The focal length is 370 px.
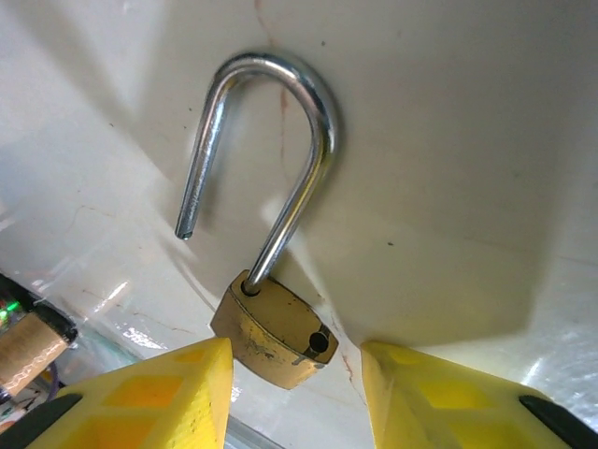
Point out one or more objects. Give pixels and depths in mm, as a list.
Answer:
- white desk (448,140): 47 mm

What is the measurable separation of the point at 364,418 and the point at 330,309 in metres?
0.06

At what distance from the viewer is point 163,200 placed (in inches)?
3.81

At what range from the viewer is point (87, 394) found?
64 millimetres

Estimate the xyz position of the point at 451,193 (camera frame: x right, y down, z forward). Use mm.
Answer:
(22, -4, 52)

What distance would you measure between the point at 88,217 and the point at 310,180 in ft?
0.35

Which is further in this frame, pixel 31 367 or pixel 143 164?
pixel 31 367

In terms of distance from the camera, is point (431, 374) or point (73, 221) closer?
point (431, 374)

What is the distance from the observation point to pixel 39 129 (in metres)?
0.11

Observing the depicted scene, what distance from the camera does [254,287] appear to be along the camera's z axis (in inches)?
3.38

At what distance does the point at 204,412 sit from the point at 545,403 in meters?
0.06

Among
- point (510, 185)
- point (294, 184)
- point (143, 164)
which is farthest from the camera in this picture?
point (143, 164)

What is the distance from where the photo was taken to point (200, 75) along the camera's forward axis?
0.204ft

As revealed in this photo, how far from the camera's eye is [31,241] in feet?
0.65

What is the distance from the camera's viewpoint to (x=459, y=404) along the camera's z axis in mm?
70

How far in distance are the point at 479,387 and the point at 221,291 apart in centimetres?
7.4

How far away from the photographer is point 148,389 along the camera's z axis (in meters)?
0.07

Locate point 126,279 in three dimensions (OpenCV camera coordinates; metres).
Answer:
(-0.072, 0.023, 0.155)
